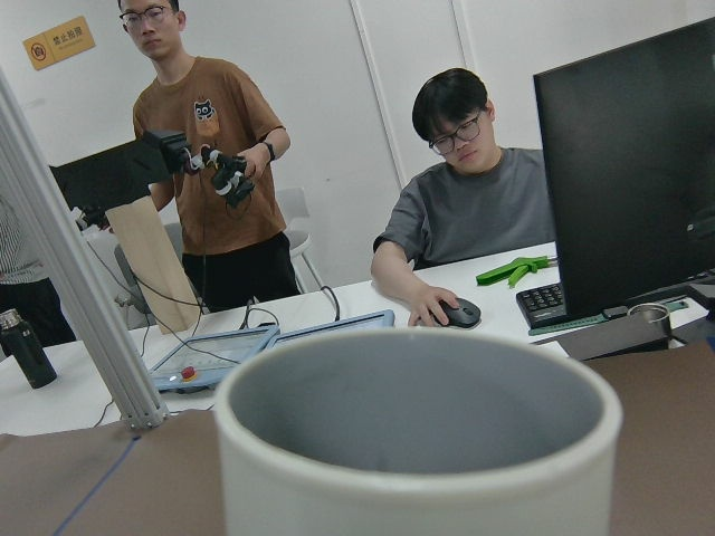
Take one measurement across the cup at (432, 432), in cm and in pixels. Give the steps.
Physical size ≈ 7.9 cm
Opposite edges: (219, 432), (618, 432)
Size in pixels = 618 - 219 = 399 px
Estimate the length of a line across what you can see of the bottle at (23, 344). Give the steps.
Physical size ≈ 22.7 cm
Opposite edges: (4, 313), (47, 383)
Size in pixels = sqrt((47 - 4)^2 + (383 - 313)^2) = 82 px
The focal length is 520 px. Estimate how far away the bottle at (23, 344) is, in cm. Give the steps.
Distance = focal length * physical size / size in pixels = 520 * 22.7 / 82 = 144.0 cm
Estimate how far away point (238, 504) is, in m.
0.099
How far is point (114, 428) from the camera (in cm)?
85.9
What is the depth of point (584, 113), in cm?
59.0
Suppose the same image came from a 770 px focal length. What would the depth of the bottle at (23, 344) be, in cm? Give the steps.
Distance = focal length * physical size / size in pixels = 770 * 22.7 / 82 = 213.2 cm
